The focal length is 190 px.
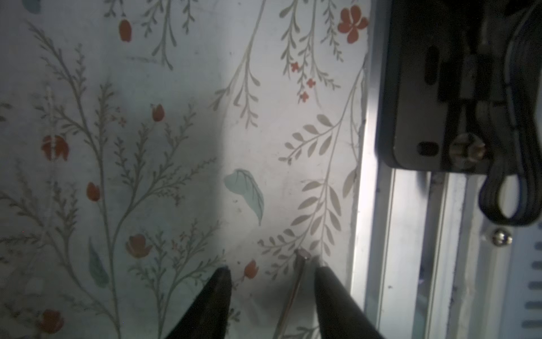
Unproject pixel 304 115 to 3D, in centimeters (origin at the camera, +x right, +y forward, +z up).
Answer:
(1.7, 9.3, 2.5)

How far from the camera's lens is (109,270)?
0.306ft

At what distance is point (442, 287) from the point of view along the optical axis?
4.09 inches

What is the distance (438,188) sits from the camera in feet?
0.326

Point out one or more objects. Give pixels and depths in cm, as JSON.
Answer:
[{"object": "metal rail", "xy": [378, 234], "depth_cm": 10.0}]

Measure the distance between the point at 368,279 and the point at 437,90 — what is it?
0.305 ft

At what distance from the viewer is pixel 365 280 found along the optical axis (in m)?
0.101

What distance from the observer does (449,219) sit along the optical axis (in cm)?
10.1

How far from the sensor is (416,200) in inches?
3.92

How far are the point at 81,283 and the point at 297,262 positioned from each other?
0.351ft

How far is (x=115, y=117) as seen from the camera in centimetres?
8.8

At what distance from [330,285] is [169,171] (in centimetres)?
8.7

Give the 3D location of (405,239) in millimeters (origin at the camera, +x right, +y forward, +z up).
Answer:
(72, 101, -35)

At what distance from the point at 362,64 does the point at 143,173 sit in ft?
0.383

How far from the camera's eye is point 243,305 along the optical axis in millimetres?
98
